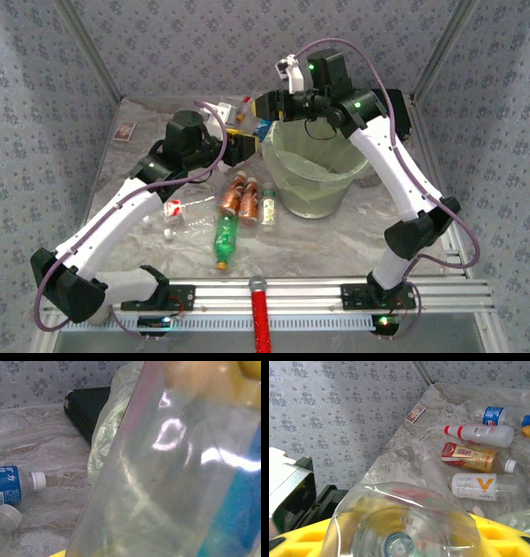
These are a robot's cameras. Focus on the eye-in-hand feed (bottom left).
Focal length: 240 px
pixel (39, 397) z-depth = 62.0 centimeters
distance from camera to pixel (128, 480) = 7.1 centimeters
camera distance pixel (54, 403) minus pixel (219, 461) = 57.1 centimeters
the bottle near (145, 525) ↔ pixel (39, 397) distance = 62.5 centimeters
the bottle near (145, 525) distance from viewpoint = 6.5 centimeters
pixel (34, 520) depth = 41.1 centimeters
camera range to pixel (95, 392) = 61.2 centimeters
sensor-to-pixel (115, 425) distance = 19.7 centimeters
